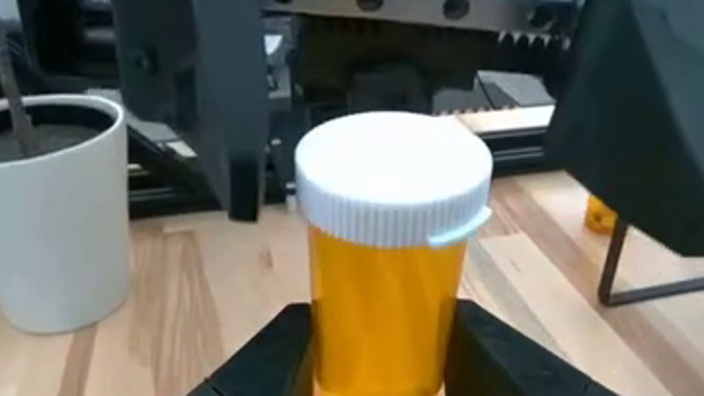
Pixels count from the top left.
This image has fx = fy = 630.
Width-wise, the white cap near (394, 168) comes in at 2.6 centimetres.
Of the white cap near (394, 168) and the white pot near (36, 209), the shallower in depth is the white cap.
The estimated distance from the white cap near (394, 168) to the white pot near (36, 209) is 36.3 centimetres.
